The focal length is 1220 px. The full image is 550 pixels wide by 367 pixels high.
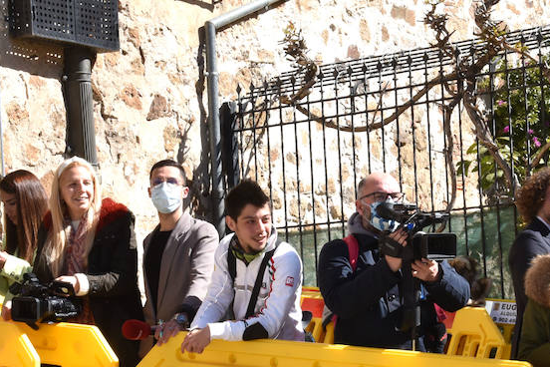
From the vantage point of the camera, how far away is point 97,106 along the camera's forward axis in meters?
9.37

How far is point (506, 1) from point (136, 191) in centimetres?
601

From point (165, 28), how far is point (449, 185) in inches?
105

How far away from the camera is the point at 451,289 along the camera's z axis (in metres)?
4.61

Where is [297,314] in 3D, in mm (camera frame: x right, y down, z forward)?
(94, 549, 5084)

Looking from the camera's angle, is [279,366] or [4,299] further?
[4,299]

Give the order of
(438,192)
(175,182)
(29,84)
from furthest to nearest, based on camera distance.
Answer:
1. (438,192)
2. (29,84)
3. (175,182)

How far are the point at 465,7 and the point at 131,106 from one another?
17.0ft

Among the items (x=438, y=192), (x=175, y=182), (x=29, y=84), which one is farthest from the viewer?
(x=438, y=192)

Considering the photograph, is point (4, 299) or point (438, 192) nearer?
point (4, 299)

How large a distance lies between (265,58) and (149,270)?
17.5 ft

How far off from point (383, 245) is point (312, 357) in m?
0.56

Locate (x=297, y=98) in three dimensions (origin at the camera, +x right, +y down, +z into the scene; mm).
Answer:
(185, -684, 9936)

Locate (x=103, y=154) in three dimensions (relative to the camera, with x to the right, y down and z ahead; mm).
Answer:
(-1298, -217, 9358)

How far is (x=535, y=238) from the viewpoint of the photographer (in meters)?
5.50

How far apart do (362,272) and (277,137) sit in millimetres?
6349

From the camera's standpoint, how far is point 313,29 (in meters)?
11.5

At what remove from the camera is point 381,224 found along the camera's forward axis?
4.43m

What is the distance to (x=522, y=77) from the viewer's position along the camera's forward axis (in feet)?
29.0

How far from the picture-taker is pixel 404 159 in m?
12.3

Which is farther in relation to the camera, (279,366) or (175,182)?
(175,182)

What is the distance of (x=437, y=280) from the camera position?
4549mm

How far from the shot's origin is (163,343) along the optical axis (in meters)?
5.06
